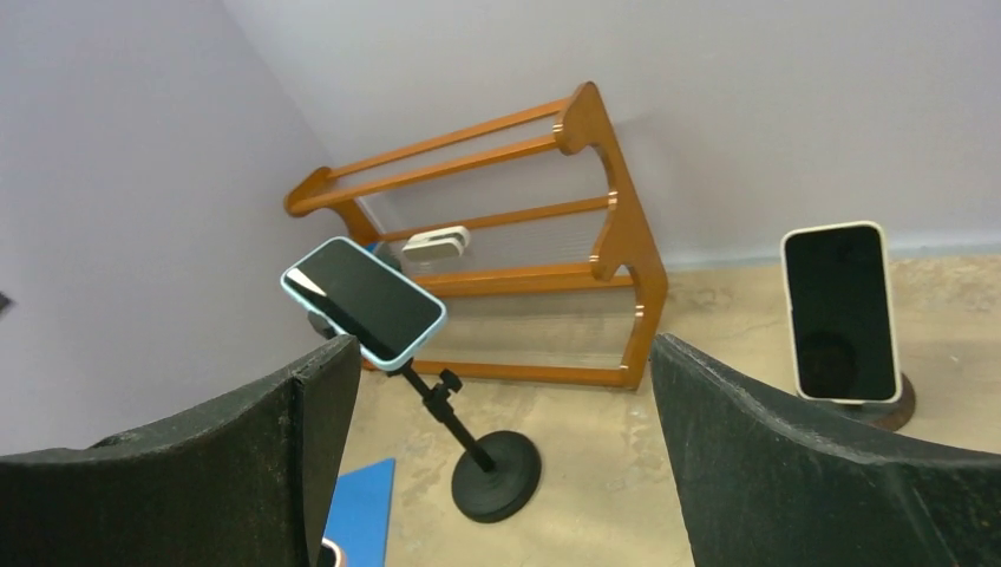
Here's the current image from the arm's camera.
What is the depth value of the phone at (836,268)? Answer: Its depth is about 16 inches.
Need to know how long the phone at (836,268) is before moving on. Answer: Around 6 inches, longest side.
